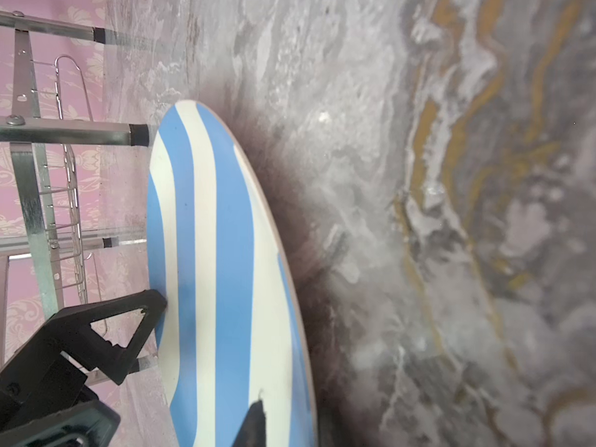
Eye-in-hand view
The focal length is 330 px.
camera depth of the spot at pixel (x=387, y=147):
0.07 m
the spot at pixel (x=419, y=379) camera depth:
0.07 m
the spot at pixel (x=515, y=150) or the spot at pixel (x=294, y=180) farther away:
The spot at pixel (x=294, y=180)
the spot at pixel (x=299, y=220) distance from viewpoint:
0.10 m
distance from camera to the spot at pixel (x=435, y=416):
0.07 m
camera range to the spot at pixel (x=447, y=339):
0.06 m
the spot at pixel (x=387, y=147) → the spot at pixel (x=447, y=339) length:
0.04 m
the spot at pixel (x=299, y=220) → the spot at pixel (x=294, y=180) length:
0.01 m
